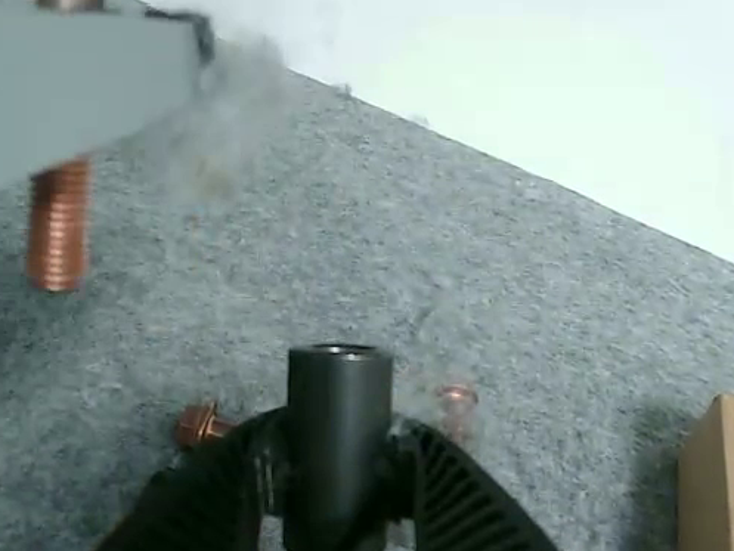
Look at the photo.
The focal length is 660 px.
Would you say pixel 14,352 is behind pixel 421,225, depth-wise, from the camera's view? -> No.
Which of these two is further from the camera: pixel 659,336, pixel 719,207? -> pixel 719,207
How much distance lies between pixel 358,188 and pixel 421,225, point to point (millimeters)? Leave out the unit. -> 45
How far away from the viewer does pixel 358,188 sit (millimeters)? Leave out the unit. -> 392
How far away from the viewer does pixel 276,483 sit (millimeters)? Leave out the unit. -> 114
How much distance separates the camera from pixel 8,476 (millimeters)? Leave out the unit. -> 208
